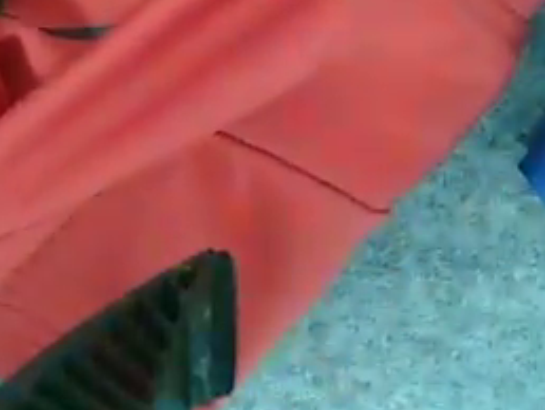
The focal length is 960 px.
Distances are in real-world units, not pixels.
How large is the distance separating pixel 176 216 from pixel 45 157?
0.035 meters

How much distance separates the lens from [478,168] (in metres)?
0.233

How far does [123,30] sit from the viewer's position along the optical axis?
20.8 centimetres

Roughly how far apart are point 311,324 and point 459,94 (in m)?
0.072

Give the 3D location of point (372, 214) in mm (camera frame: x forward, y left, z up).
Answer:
(235, -25, -2)

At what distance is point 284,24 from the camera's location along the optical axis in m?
0.208

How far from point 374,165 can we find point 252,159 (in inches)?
1.15

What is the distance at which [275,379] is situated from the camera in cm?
25.7

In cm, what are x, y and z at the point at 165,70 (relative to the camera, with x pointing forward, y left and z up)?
(21.2, 2.4, 3.0)

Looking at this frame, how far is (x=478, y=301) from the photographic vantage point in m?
0.249

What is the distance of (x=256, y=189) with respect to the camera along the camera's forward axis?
230 millimetres

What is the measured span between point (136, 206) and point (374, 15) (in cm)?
7.3

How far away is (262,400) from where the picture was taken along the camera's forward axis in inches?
10.24

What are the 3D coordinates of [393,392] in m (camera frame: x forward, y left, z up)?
(0.260, -0.032, -0.049)

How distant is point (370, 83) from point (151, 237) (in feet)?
0.215

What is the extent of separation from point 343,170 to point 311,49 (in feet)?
0.104

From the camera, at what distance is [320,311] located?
24.9 centimetres

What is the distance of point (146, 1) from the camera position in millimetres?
209
